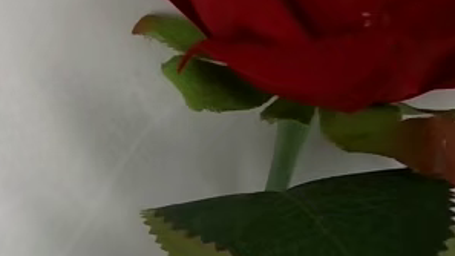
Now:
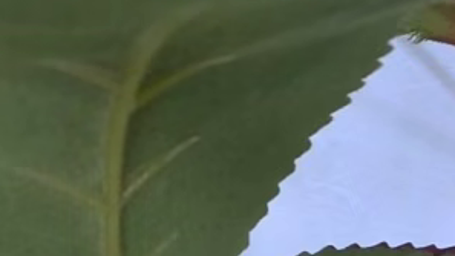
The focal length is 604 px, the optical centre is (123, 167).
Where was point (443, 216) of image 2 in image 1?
out of view
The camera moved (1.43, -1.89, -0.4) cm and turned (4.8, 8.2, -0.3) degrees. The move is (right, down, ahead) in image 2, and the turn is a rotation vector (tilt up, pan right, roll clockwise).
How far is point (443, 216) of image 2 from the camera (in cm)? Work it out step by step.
Match in image 1: out of view, so can't triangulate
Estimated depth ≈ 16.2 cm
